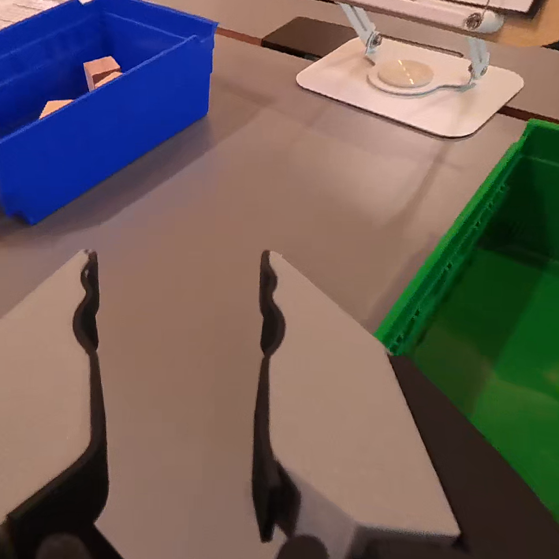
Q1. At what distance from the camera does pixel (139, 310) appear?
A1. Close to 37.2 cm.

Q2. How far is pixel (96, 500) from pixel (435, 450)?
A2. 5.5 cm or so.

Q3. What's the camera's distance to pixel (43, 123)?
A3. The camera is 37.6 cm from pixel (43, 123).

Q4. How far does pixel (410, 210) lie from the point of view of this shot?
A4. Depth: 47.2 cm.

